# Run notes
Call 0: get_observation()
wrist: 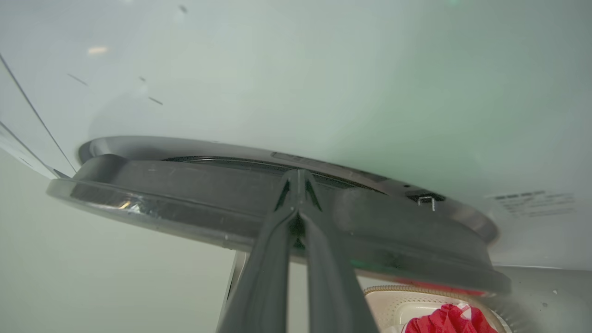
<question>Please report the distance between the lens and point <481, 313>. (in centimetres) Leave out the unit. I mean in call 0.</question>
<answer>41.9</answer>
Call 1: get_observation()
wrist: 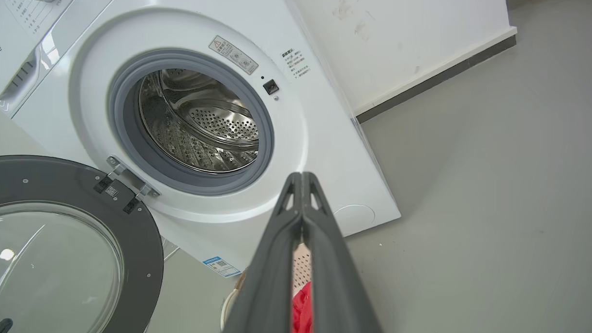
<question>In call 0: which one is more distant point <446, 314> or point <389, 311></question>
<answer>point <389, 311></answer>
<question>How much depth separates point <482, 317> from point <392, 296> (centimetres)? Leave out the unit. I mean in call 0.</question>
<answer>12.0</answer>
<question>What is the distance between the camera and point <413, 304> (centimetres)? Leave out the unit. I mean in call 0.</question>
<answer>54.8</answer>
